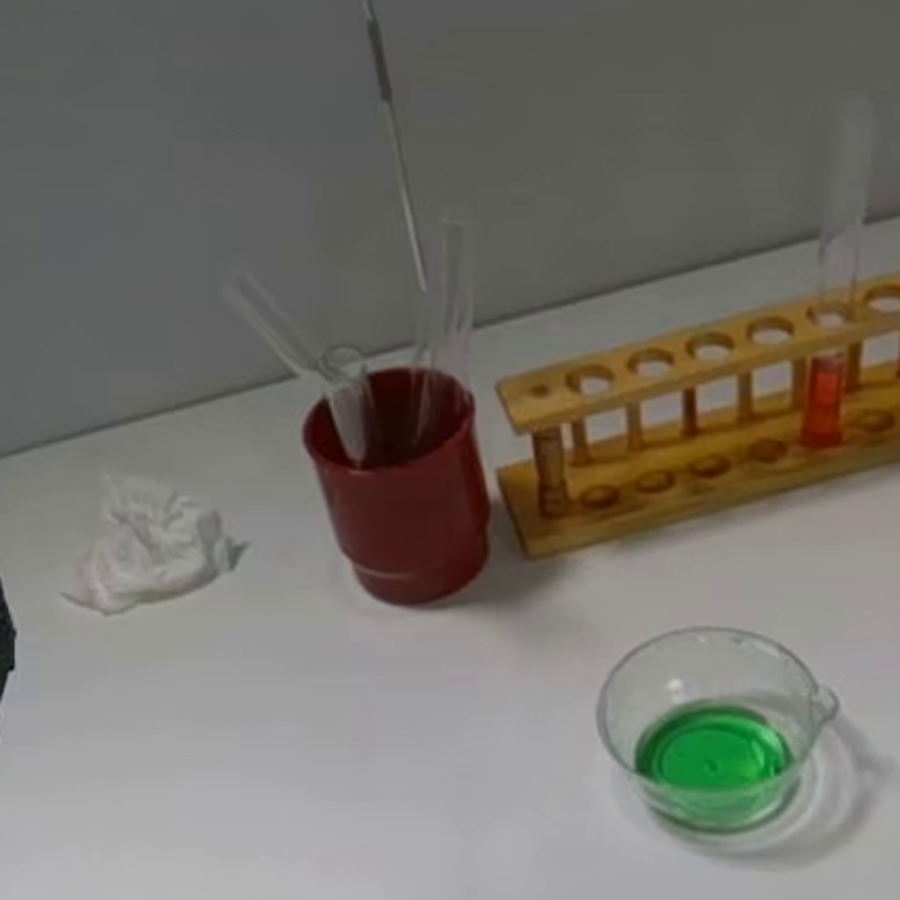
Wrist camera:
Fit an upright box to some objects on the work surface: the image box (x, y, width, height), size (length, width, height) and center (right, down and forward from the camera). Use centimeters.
1. glass bowl: [598, 627, 241, 206]; [10.2, 9.0, 2.8]; [11.5, 11.2, 55.1] cm

